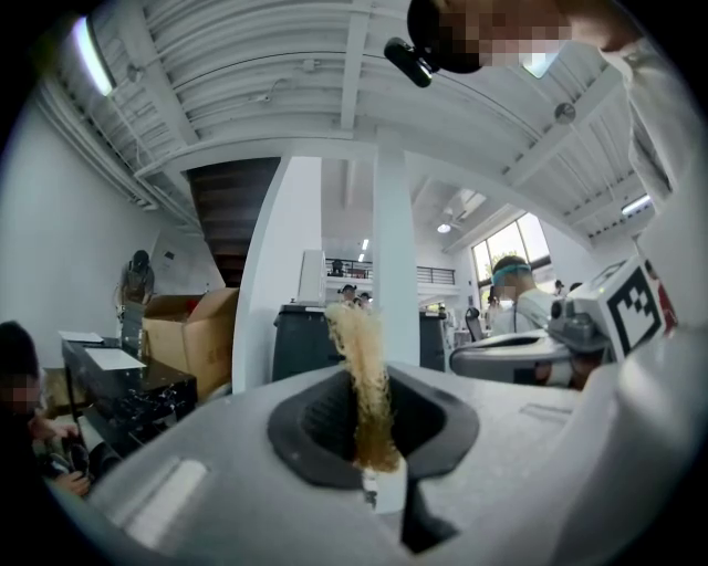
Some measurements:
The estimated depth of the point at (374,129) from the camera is 1.19 m.
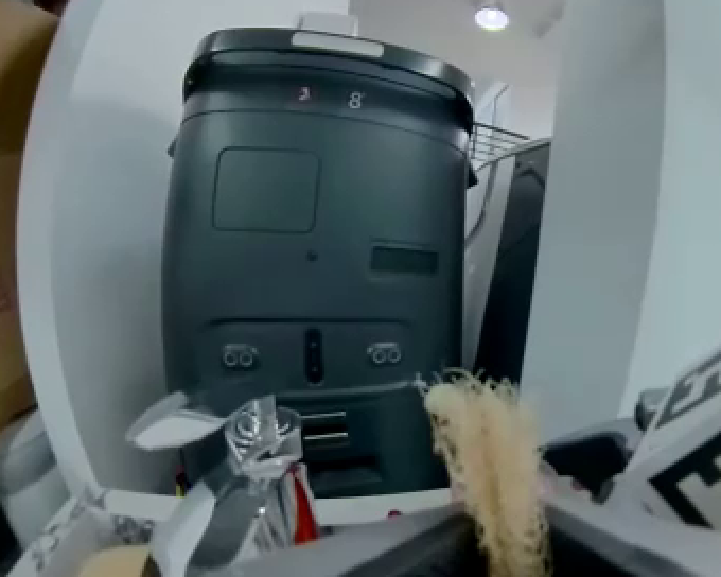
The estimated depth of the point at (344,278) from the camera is 0.51 m.
